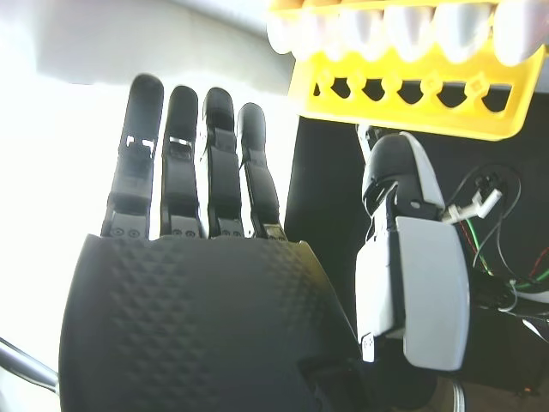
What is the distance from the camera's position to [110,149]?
0.359 m

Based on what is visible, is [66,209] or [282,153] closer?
[66,209]

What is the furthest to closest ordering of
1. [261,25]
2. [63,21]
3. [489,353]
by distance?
1. [489,353]
2. [261,25]
3. [63,21]

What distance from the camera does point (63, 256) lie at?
1.129ft

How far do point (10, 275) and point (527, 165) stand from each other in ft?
3.062

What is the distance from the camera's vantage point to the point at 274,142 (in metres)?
0.560

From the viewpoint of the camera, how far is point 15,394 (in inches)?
13.72

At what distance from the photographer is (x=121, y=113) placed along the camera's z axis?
1.180 feet

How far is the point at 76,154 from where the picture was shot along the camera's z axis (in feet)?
1.098

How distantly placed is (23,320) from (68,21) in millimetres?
368

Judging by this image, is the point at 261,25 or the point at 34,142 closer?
the point at 34,142

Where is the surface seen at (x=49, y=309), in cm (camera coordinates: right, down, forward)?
(-29.8, 12.5, 34.1)

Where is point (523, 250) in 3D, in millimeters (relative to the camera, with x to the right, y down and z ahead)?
(559, 82, 591)

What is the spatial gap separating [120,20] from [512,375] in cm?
142.6

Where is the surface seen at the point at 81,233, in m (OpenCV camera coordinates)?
(-0.261, 0.027, 0.353)

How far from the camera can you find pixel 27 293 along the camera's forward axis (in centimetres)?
32.6

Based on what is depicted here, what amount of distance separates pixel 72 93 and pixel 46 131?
55mm

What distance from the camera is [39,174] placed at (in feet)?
1.031

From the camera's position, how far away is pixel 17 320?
0.322 metres

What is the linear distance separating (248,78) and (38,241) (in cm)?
40.7

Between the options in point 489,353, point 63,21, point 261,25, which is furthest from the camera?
point 489,353

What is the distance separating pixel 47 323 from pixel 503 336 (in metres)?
1.218

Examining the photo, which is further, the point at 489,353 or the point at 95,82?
the point at 489,353
